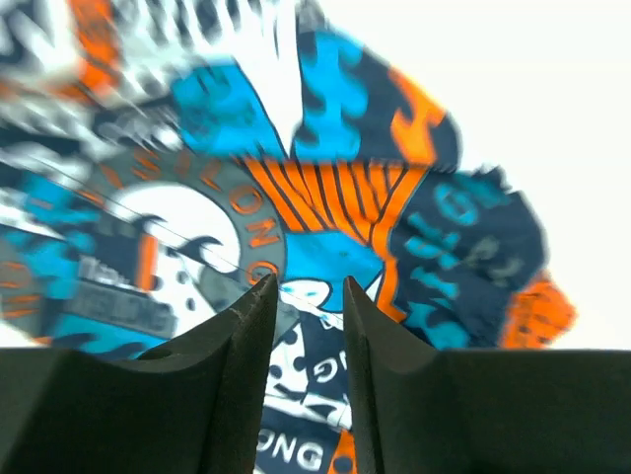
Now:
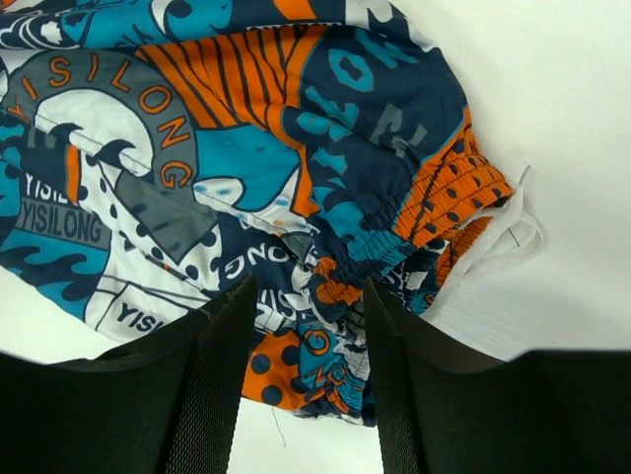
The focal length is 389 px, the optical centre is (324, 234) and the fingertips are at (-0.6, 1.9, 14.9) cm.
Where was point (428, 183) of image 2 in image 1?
[523, 310]
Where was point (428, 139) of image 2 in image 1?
[523, 271]
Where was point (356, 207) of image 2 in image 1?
[460, 328]
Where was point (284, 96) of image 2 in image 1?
[381, 214]
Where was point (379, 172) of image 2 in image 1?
[482, 298]
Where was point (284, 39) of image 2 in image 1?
[391, 168]
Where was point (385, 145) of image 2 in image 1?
[482, 272]
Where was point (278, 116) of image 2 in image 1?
[385, 236]
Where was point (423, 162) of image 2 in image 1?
[518, 291]
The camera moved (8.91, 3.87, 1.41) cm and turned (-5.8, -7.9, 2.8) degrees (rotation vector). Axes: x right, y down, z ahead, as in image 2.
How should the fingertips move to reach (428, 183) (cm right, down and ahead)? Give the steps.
Same point in image 1: (523, 310)
Lens distortion: small
Corrected for the turn = (523, 310) rotated by (5.8, 7.9, -2.8) degrees = (596, 263)
Parallax in x = 596 - 428 = 168 px
Pixels from centre = 596 - 324 = 272 px
Depth = (focal length × move right - pixels from centre × move ahead) / parallax = (389 × 8.91 - 272 × 1.41) / 168 = (3465.99 - 383.52) / 168 = 3082.47 / 168 = 18.3 cm
Right of the camera = (x - centre x) × depth / focal length = (428 - 324) × 18.3 / 389 = 4.9 cm
Down from the camera = (y - centre y) × depth / focal length = (183 - 234) × 18.3 / 389 = -2.4 cm
From the fingertips = (right, down, depth) - fingertips = (4.9, -2.4, 18.3) - (-0.6, 1.9, 14.9) = (5.5, -4.3, 3.4) cm
Between the fingers? no
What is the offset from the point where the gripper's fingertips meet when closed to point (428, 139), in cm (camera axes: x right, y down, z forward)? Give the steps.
Same point in image 1: (523, 271)
Lens distortion: small
Corrected for the turn = (523, 271) rotated by (5.8, 7.9, -2.8) degrees = (596, 221)
Parallax in x = 596 - 428 = 168 px
Pixels from centre = 596 - 324 = 272 px
Depth = (focal length × move right - pixels from centre × move ahead) / parallax = (389 × 8.91 - 272 × 1.41) / 168 = (3465.99 - 383.52) / 168 = 3082.47 / 168 = 18.3 cm
Right of the camera = (x - centre x) × depth / focal length = (428 - 324) × 18.3 / 389 = 4.9 cm
Down from the camera = (y - centre y) × depth / focal length = (139 - 234) × 18.3 / 389 = -4.5 cm
From the fingertips = (right, down, depth) - fingertips = (4.9, -4.5, 18.3) - (-0.6, 1.9, 14.9) = (5.5, -6.4, 3.4) cm
Between the fingers? no
